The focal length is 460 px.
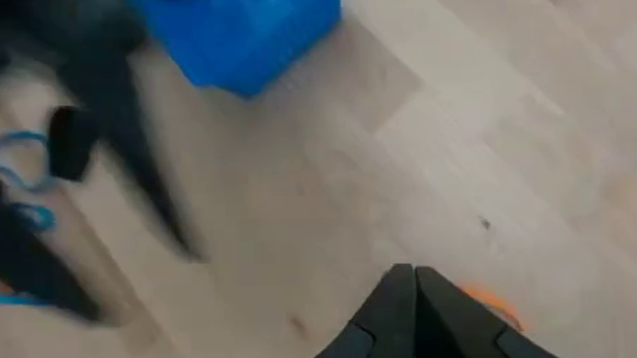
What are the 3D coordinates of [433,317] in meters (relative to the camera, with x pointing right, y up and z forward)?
(0.020, -0.025, 0.078)

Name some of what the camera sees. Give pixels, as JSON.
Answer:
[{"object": "orange band", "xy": [492, 305]}]

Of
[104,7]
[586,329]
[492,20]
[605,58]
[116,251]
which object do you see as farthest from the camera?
[116,251]

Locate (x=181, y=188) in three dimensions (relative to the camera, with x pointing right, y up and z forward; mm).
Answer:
(-93, -7, 330)

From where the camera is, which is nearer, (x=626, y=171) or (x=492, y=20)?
(x=626, y=171)

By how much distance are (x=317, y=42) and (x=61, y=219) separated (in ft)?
0.736

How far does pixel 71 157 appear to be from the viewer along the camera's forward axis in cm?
34.6

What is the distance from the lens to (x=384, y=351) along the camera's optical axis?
0.206 feet

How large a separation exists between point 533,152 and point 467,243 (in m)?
0.068

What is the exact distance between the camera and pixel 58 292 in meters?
0.148

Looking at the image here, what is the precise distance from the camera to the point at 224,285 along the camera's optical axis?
0.304 m

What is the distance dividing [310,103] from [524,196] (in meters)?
0.152

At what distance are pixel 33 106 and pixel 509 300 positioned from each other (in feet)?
1.235

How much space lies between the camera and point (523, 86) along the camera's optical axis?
10.84 inches

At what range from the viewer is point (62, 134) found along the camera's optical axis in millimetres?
347

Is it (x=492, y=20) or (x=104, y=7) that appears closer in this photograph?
(x=104, y=7)

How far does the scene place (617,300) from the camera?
0.232 m

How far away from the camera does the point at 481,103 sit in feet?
0.921
